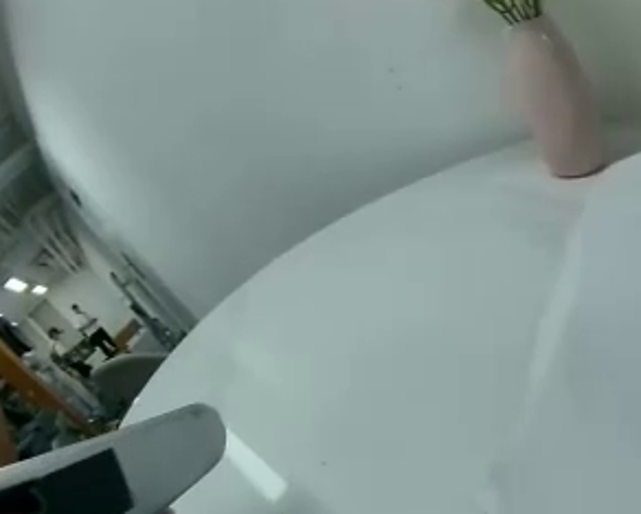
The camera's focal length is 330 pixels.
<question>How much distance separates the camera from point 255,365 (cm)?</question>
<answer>Approximately 30.9 cm</answer>
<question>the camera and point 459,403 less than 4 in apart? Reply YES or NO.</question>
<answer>NO</answer>
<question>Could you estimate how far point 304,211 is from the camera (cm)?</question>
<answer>Approximately 78.1 cm</answer>
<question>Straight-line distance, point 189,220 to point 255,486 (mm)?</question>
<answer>Approximately 1165 mm</answer>
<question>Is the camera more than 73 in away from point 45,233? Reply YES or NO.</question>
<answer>YES</answer>
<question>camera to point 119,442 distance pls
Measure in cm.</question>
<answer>Approximately 7.5 cm</answer>
